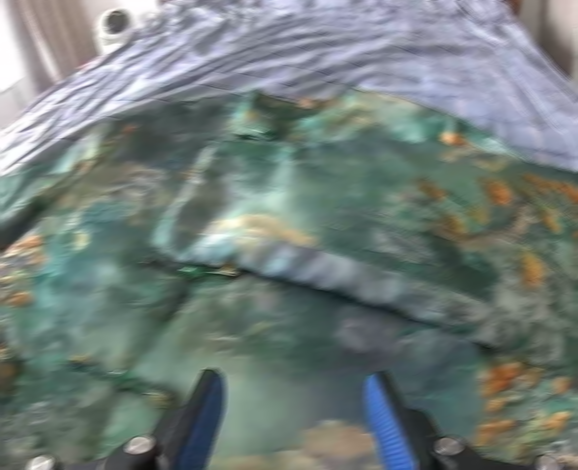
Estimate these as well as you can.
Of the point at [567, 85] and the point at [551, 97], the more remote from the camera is the point at [567, 85].
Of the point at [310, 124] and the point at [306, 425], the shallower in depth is the point at [306, 425].
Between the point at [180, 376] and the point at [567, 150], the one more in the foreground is the point at [180, 376].
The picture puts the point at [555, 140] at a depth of 35 centimetres.
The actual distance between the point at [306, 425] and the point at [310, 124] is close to 32 centimetres.
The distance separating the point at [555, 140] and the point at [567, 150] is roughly 2 centimetres.
